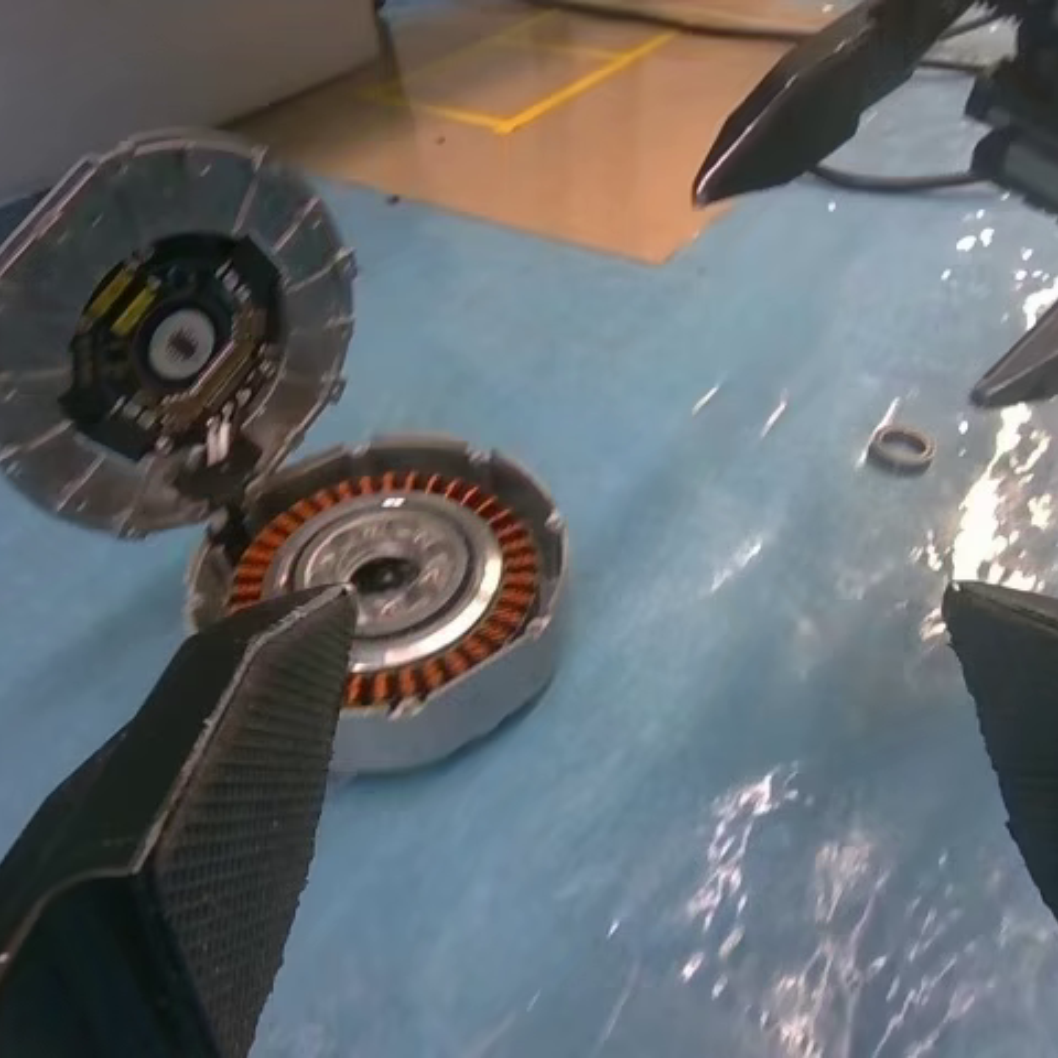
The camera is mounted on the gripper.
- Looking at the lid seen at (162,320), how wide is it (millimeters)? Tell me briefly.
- Around 90mm, I'd say.
